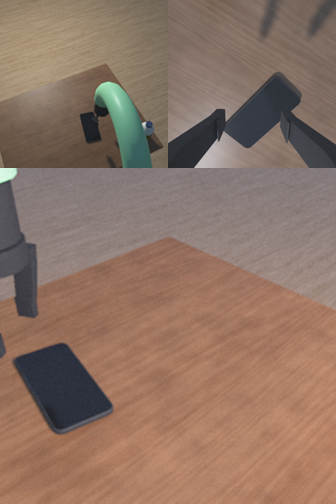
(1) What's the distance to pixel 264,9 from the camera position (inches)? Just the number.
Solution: 7.4
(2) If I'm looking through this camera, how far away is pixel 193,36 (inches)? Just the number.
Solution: 7.7
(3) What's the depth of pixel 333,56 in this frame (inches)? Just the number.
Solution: 8.2
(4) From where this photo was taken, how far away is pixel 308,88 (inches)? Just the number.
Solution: 8.7
